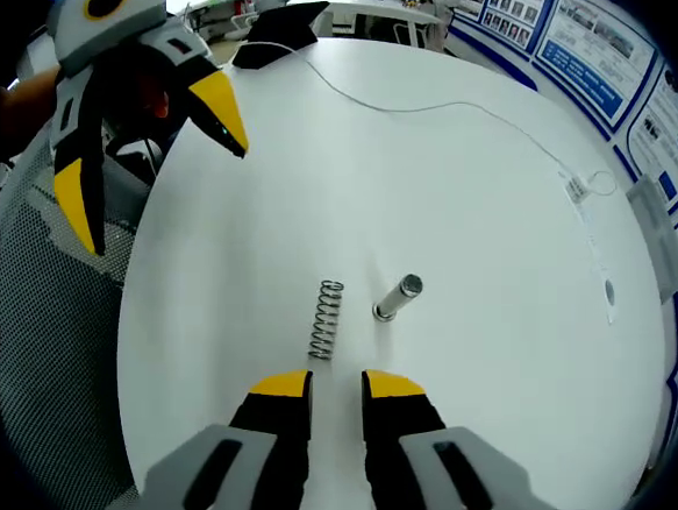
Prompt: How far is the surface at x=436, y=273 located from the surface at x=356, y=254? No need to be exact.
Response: 0.07 meters

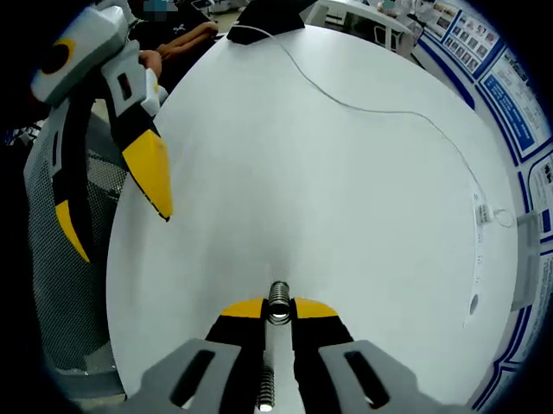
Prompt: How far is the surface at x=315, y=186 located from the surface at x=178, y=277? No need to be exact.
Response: 0.17 meters

